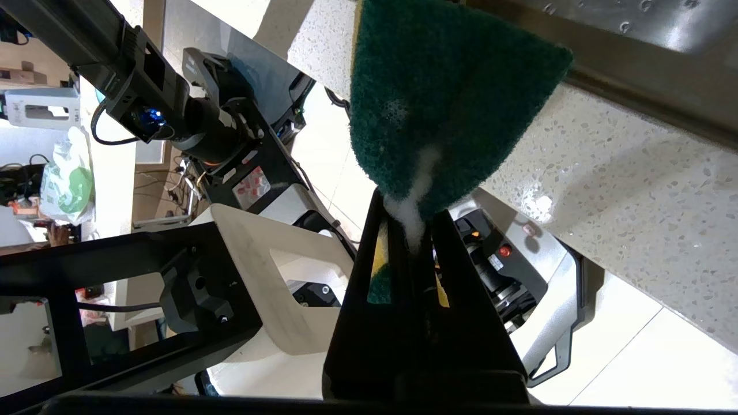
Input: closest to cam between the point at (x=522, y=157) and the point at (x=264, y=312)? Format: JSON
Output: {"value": "point at (x=264, y=312)"}
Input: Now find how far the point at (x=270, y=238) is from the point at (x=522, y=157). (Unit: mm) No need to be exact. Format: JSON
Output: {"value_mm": 229}
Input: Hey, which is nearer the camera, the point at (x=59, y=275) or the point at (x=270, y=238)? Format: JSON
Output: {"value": "point at (x=59, y=275)"}
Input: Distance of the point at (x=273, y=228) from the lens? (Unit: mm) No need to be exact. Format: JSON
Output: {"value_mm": 362}
